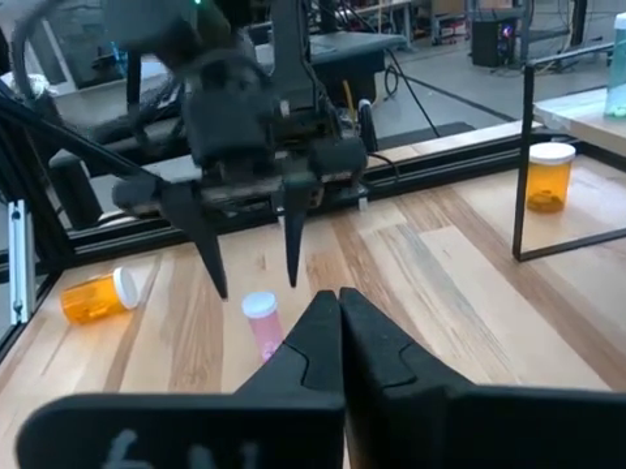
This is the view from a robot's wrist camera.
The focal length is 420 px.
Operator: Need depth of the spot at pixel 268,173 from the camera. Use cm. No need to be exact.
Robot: 31cm
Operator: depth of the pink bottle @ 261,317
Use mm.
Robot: 316mm
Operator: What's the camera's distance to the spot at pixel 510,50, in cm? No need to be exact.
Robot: 435cm
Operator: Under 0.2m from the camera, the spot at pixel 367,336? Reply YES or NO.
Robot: YES
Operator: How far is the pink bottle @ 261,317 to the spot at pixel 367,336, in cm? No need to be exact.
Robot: 25cm
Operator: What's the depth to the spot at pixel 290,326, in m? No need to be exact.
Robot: 0.38m
